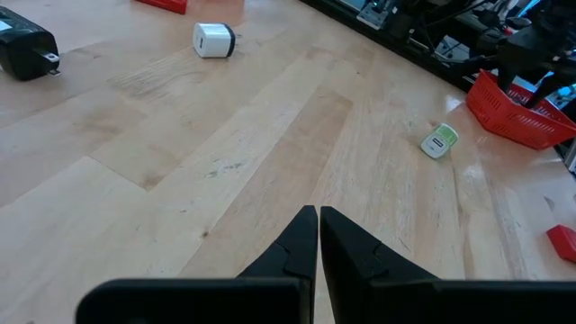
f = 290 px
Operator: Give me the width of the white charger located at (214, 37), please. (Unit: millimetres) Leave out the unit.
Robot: 44
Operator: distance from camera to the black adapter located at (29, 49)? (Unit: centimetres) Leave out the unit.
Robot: 19.2
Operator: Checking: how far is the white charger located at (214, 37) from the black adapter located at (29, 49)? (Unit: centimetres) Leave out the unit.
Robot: 15.1
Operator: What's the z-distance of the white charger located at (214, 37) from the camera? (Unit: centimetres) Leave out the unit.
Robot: 29.5
